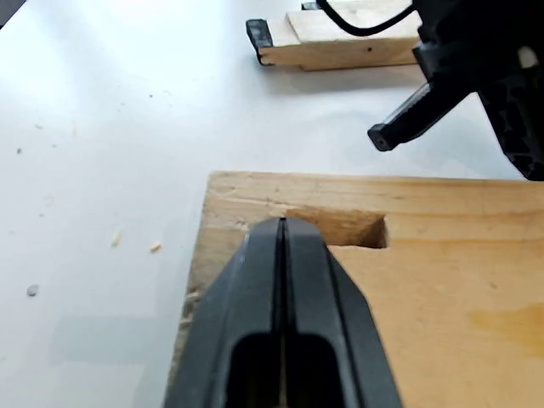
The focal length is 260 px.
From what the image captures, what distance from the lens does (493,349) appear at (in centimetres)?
8.5

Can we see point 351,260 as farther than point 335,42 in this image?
No

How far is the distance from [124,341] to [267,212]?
7.0 cm

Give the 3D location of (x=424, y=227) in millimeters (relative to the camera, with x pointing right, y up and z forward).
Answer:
(61, -4, 106)

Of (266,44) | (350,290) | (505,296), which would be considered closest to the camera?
(350,290)

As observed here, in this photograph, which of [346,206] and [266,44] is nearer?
[346,206]

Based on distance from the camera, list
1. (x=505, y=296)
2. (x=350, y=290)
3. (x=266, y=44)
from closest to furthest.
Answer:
(x=350, y=290)
(x=505, y=296)
(x=266, y=44)

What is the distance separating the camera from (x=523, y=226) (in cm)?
10.6

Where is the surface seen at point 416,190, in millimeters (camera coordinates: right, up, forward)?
(62, 11, 114)

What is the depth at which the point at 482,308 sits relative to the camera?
3.61 inches

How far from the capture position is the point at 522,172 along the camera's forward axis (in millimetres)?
116

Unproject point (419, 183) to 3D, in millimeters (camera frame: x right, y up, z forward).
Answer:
(64, 15, 116)

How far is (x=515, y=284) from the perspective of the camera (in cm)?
9.6

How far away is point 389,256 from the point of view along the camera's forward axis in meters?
0.101

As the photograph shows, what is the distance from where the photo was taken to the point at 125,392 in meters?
0.086

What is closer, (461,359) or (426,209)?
(461,359)

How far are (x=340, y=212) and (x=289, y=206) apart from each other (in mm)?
22

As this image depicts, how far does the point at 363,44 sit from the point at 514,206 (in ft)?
0.434

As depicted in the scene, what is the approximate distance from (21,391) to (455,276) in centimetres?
15.8

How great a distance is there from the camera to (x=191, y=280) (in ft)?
0.303

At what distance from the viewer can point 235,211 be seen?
0.350 feet

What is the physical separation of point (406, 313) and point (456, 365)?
0.021 metres

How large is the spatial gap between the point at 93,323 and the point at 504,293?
152mm
